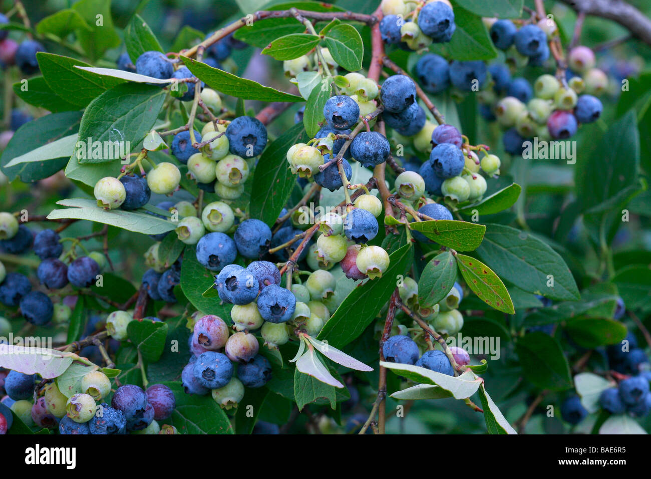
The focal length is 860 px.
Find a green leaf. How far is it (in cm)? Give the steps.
Position in the image: (111, 216)
Edges: (52, 210), (174, 228)
Size in pixels = √((174 − 52)² + (228 − 210)²) = 123 px
Physical size ≈ 4.5 cm
Depth = focal length × physical size ÷ size in pixels = 860 × 4.5 ÷ 123 = 31.5 cm
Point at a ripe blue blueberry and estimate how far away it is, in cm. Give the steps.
Position in the image: (236, 285)
Edges: (217, 274), (256, 296)
Size in pixels = √((256 − 217)² + (296 − 274)²) = 45 px
Physical size ≈ 1.5 cm
Depth = focal length × physical size ÷ size in pixels = 860 × 1.5 ÷ 45 = 28.7 cm
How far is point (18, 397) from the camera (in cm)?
32.6
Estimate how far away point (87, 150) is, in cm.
31.4
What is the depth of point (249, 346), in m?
0.310
